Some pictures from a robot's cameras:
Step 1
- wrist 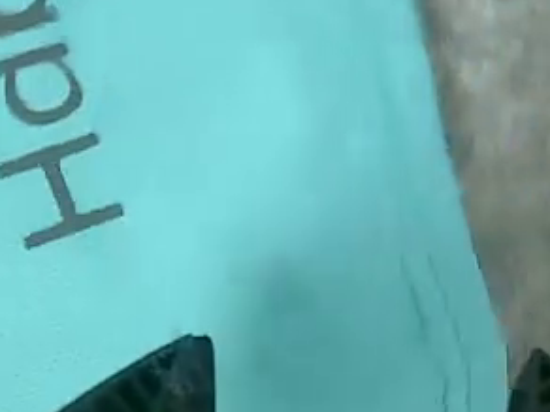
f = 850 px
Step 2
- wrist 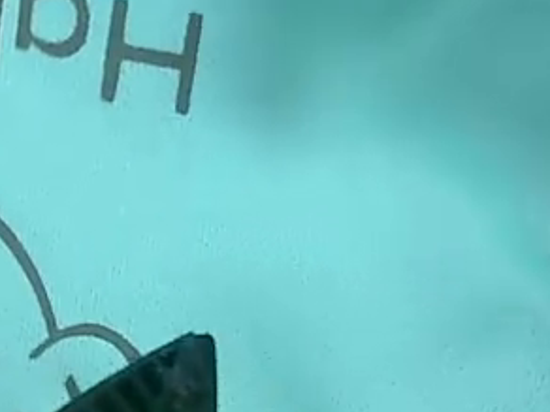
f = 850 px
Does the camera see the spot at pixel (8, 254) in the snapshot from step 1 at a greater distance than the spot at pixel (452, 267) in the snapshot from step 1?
No.

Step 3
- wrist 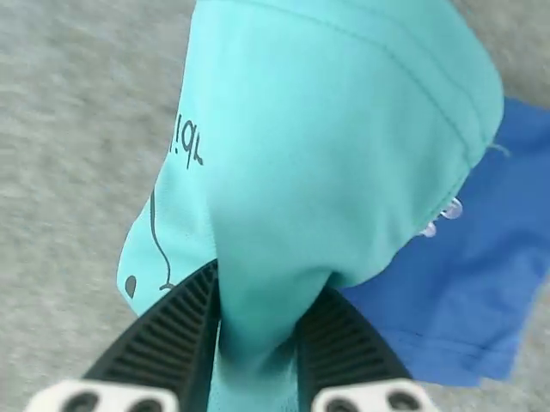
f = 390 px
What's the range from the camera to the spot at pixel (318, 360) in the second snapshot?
17.8 centimetres.

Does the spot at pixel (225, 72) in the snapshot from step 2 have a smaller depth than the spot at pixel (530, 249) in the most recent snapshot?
Yes.

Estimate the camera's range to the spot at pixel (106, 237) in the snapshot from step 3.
25.1 centimetres.

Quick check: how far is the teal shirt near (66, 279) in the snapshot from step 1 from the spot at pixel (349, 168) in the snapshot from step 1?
6.0 centimetres.

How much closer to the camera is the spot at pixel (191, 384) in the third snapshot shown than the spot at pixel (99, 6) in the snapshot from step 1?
8.1 centimetres.

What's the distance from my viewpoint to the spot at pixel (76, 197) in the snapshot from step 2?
17.8 centimetres.

